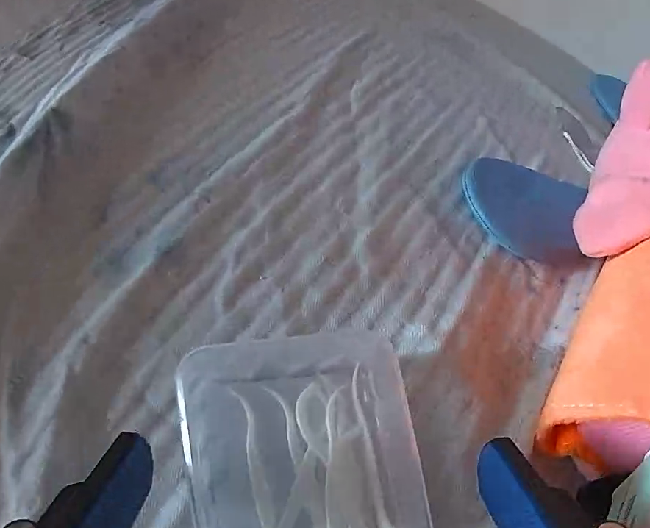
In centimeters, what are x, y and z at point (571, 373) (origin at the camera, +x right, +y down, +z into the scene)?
(6.9, 2.8, 11.0)

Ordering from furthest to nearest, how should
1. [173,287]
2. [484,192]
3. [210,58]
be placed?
[210,58], [484,192], [173,287]

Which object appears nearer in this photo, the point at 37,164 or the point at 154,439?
the point at 154,439

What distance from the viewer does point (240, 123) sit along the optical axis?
0.598ft

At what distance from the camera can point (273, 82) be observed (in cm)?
19.9

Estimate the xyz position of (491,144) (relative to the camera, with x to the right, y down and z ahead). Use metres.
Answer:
(0.082, -0.060, 0.208)

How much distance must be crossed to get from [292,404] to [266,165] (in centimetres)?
9.2

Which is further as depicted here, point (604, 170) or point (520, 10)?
point (520, 10)

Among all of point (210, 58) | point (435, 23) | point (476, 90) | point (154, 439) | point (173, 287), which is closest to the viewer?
point (154, 439)

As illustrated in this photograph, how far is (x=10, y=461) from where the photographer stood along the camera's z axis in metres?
0.102

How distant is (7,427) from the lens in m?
0.107

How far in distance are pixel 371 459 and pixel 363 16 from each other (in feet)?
0.802

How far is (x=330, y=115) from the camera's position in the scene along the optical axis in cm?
19.4

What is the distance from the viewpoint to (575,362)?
0.365 feet

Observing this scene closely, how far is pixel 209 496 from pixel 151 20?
0.228 m

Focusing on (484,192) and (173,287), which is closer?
(173,287)

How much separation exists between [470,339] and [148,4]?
0.245m

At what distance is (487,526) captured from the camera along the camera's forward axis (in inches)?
4.78

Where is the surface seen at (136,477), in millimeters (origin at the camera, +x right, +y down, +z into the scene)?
(-45, 50, 92)

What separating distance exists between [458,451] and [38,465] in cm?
13.2

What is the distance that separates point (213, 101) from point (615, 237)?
0.165 meters

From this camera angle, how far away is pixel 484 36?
271 mm

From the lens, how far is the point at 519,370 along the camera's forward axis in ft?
0.494
